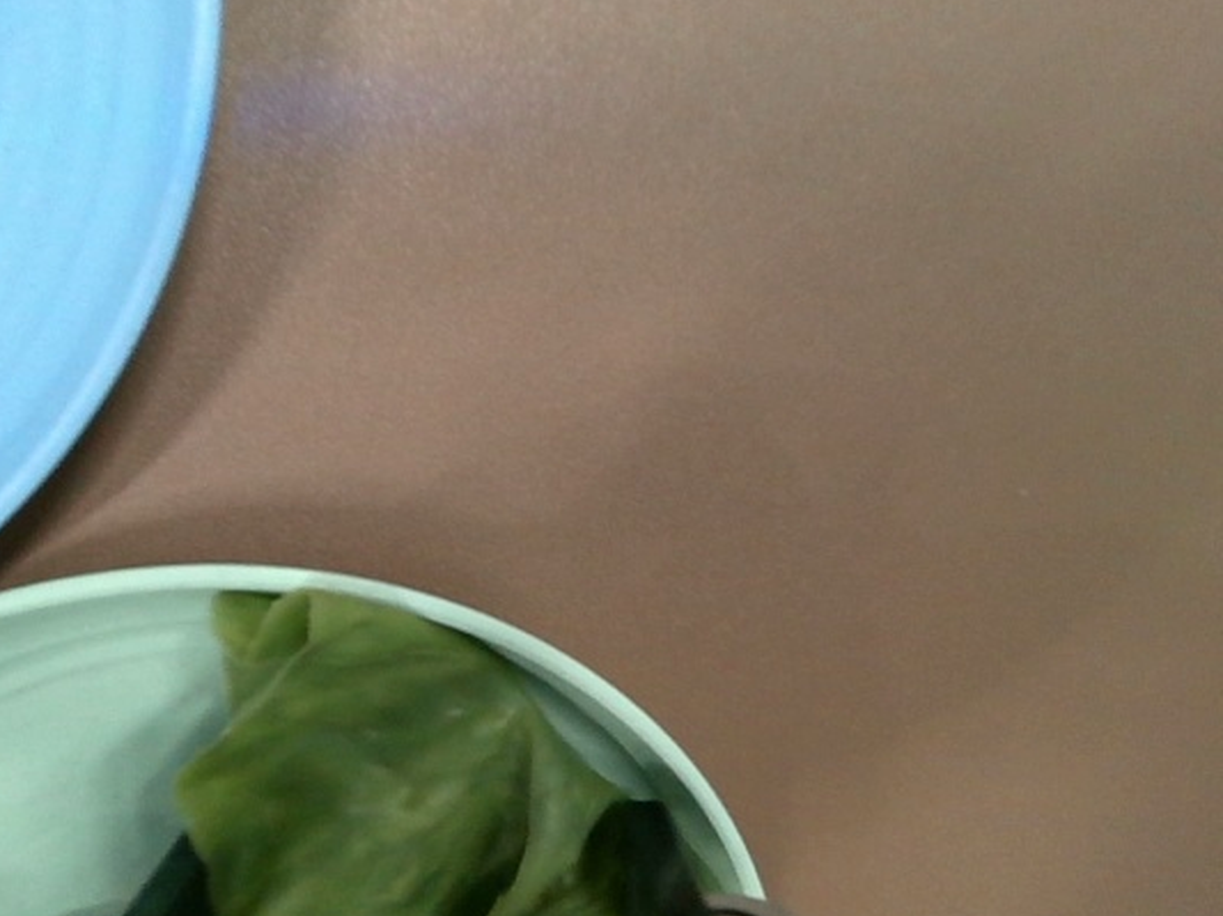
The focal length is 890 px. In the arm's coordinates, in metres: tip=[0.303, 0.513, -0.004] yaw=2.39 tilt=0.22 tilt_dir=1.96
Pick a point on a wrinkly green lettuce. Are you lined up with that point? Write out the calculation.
Wrinkly green lettuce: at (388, 793)
Spot straight below the gripper: (435, 832)
Gap right in the image: about -0.010 m
Gap up in the image: about 0.025 m
Image right, in the arm's axes = (cos(yaw), sin(yaw)) = (cos(2.39), sin(2.39)) = (-0.731, 0.683)
Image up, in the arm's axes = (-sin(yaw), cos(yaw)) = (-0.683, -0.731)
Move = gap right * image right + gap up * image up = -0.010 * (-0.731, 0.683) + 0.025 * (-0.683, -0.731) = (-0.010, -0.025) m
Goal = tip + move = (0.303, 0.513) + (-0.010, -0.025) = (0.293, 0.488) m
Distance to move = sqrt((-0.010)^2 + (-0.025)^2) = 0.027 m
Lined up (within 0.02 m)? 0.027 >= 0.02, so no
